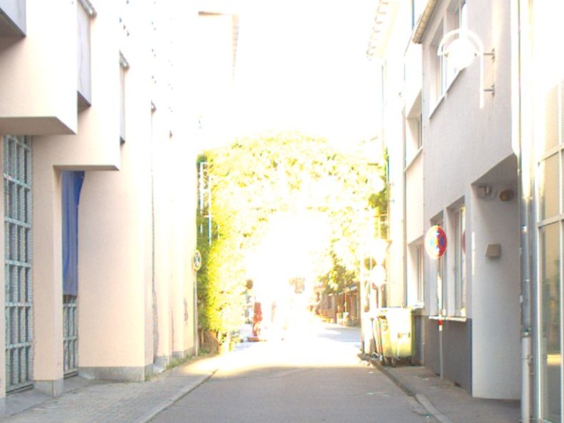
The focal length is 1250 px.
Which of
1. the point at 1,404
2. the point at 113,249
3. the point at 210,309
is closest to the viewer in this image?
the point at 1,404

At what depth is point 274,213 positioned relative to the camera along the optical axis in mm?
41353

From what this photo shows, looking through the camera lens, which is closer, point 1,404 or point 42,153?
point 1,404

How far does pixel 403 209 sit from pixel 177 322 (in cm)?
715

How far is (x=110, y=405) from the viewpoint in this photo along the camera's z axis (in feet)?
61.6

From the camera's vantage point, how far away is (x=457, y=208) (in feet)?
77.6

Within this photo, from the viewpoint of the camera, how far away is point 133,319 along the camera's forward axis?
2476 centimetres

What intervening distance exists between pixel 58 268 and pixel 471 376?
7.03 m

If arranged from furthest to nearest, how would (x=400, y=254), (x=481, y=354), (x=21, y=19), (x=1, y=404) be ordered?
(x=400, y=254) → (x=481, y=354) → (x=1, y=404) → (x=21, y=19)

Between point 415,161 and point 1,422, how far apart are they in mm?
17262

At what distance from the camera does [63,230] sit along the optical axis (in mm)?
21203

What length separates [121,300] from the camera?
2479cm

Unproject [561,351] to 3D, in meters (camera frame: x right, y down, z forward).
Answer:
(3.11, 1.48, 13.78)

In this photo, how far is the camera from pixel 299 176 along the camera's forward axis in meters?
40.7

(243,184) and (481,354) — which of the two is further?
(243,184)

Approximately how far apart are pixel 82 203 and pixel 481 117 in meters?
8.99

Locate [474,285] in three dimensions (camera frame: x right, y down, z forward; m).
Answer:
(3.17, 1.17, 20.43)

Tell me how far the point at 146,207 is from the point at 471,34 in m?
7.70

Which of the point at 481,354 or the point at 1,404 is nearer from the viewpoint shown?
the point at 1,404

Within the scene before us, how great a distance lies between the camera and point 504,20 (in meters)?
17.7

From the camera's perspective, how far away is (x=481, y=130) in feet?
64.9

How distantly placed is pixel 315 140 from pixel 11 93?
26092 mm

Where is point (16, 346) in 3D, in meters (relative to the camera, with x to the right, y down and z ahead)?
(-4.02, 1.94, 18.86)
